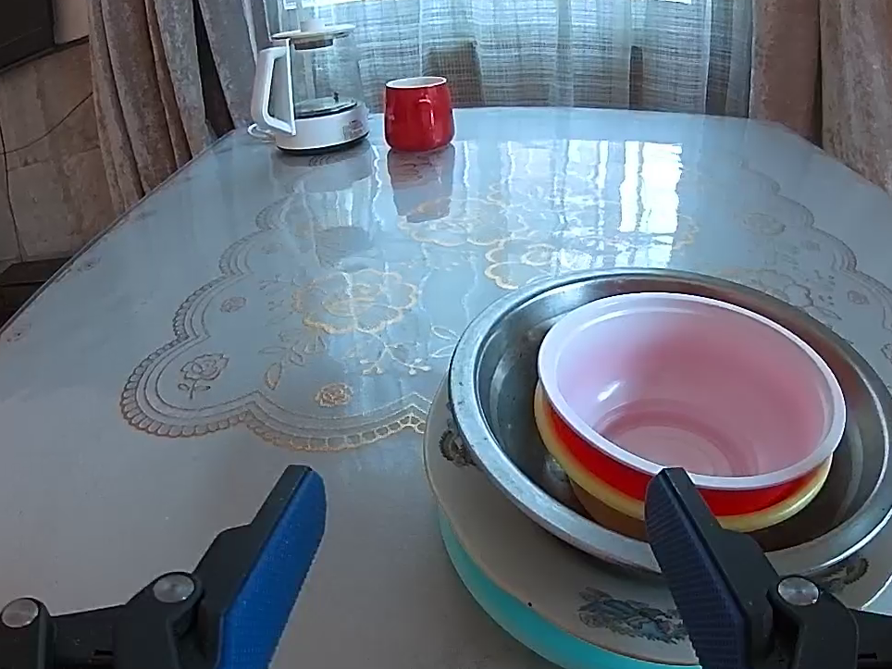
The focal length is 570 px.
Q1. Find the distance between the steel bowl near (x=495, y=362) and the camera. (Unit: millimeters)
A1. 213 millimeters, roughly.

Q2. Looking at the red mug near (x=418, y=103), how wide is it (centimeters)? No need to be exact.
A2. Approximately 8 centimeters.

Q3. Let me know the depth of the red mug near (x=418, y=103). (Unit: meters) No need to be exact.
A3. Its depth is about 0.65 meters.

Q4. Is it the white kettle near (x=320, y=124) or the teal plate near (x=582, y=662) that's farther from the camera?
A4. Probably the white kettle.

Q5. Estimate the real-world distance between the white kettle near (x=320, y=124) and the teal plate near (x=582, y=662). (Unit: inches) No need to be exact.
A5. Looks like 27 inches.

